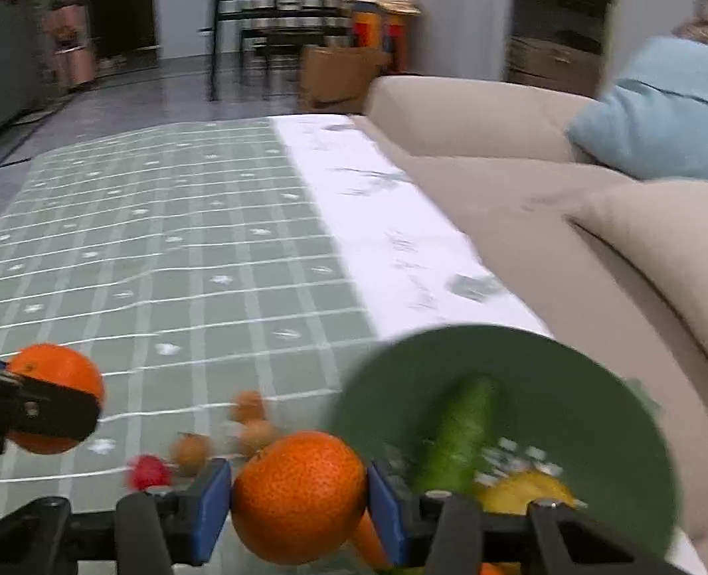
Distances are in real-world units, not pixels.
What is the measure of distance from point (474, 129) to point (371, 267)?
1.789ft

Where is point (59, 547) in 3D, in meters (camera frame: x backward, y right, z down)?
(-0.065, -0.049, 0.043)

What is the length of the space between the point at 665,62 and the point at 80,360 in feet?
3.864

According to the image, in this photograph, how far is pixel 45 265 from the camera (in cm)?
49.2

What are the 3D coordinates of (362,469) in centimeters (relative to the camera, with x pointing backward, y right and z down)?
(-13.5, 0.3, 5.1)

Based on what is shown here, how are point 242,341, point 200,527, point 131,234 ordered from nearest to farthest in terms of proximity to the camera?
point 200,527, point 242,341, point 131,234

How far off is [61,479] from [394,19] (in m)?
2.862

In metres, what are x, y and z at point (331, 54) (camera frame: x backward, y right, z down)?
(-2.386, -0.088, -1.217)

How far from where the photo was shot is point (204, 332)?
1.329 ft

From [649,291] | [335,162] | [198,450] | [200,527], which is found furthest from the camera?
[335,162]

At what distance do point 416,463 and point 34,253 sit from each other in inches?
19.76

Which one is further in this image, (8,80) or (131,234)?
(8,80)

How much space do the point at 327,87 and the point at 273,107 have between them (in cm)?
43.9

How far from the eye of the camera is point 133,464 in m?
0.288

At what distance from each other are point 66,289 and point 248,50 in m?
3.881

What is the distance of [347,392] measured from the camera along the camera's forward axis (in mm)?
254

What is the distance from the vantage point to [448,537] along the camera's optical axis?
3.04 inches

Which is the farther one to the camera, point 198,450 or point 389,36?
point 389,36

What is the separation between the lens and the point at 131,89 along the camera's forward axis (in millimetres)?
3432

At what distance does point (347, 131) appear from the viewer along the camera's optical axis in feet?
3.020

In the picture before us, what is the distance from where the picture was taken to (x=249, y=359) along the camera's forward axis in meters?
0.381

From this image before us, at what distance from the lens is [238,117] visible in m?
2.605

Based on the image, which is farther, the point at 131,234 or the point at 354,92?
the point at 354,92
